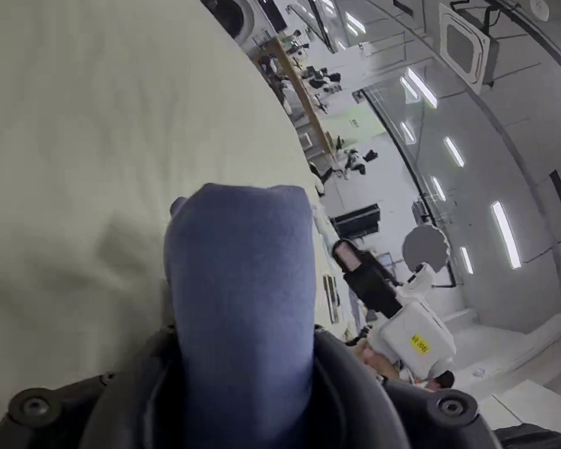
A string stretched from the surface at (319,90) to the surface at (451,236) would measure 25.0 feet.
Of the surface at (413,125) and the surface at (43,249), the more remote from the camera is the surface at (413,125).
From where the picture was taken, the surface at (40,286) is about 0.3 feet away.
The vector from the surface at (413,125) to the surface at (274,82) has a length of 22.9 feet.
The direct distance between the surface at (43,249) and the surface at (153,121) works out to 0.6 feet.
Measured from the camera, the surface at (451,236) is 26.1 feet away.
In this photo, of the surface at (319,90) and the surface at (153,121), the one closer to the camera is the surface at (153,121).
